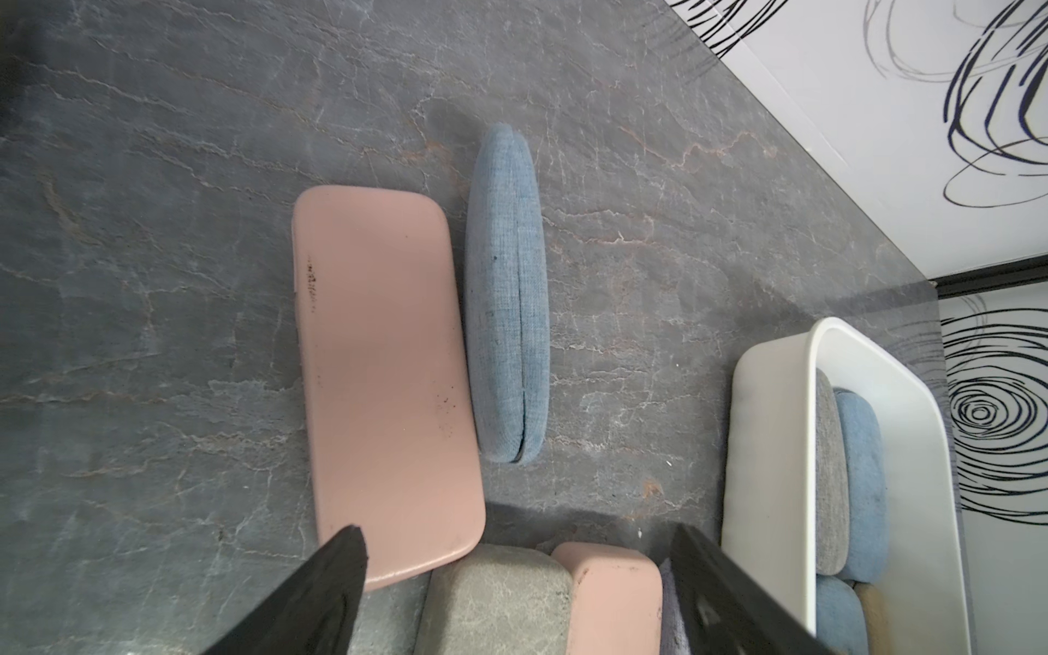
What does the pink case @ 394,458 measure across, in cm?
6.7
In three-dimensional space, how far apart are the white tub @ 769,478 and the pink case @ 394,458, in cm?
24.8
